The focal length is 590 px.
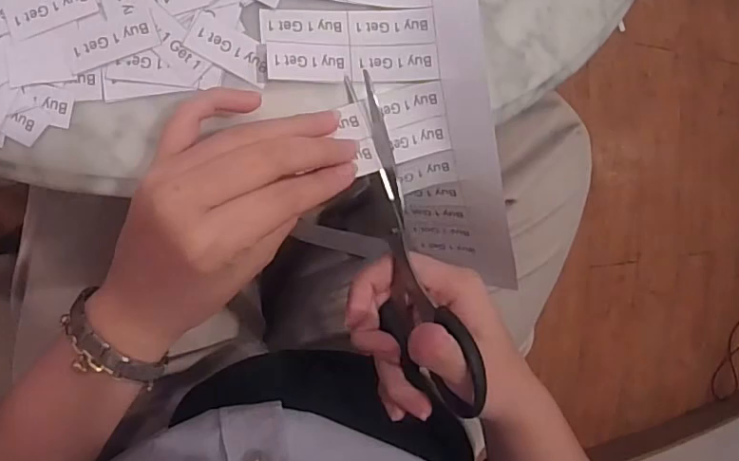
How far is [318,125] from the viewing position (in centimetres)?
23.2

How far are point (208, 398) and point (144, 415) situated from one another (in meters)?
0.05

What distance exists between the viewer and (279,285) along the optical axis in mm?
443

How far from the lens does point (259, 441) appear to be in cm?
25.7

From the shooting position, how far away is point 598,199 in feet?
3.92

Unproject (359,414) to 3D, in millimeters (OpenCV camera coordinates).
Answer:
(-2, 105, 324)

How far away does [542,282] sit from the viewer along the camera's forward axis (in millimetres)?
419

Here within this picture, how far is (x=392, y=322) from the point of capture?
10.72 inches

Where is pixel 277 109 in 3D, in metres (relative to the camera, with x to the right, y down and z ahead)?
(-0.039, -0.052, 0.246)

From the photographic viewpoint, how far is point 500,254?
1.055ft

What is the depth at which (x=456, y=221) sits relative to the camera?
0.31 m

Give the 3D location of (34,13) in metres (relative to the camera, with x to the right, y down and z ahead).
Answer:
(-0.137, -0.092, 0.203)

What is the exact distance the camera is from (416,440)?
1.084ft
